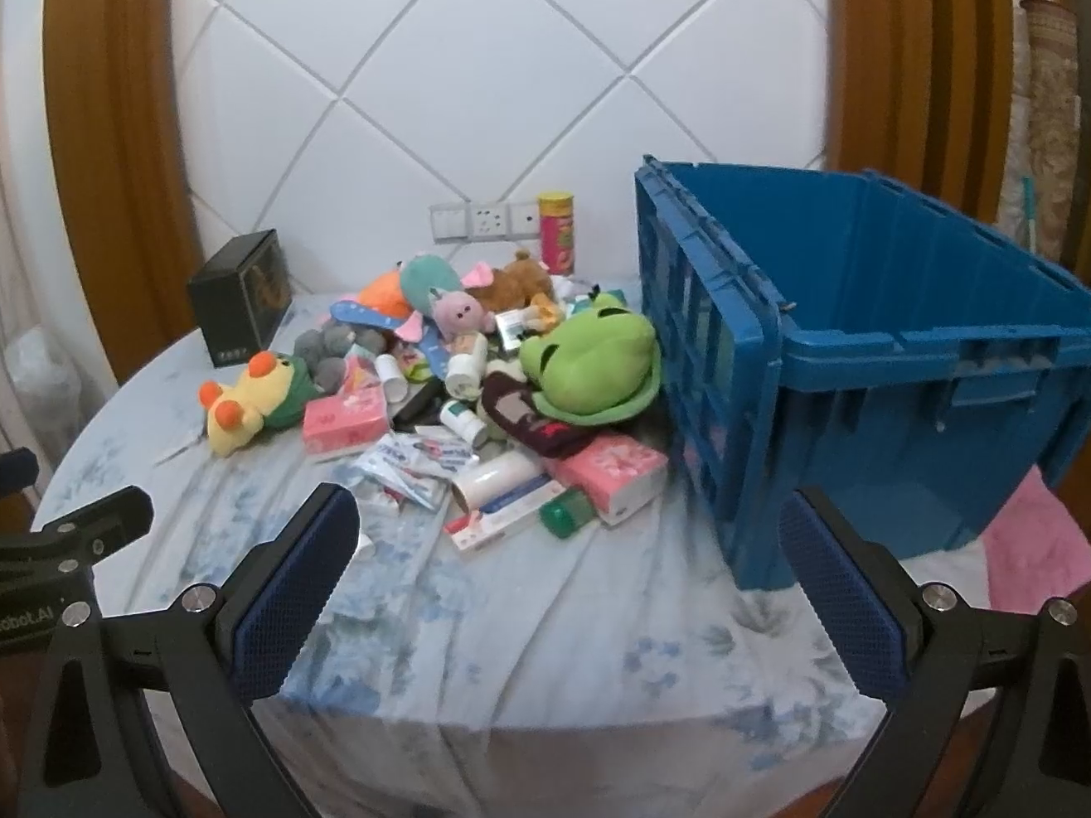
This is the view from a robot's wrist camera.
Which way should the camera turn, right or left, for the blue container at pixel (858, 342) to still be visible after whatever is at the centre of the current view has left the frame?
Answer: Right
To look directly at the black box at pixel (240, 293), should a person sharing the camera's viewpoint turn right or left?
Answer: Left
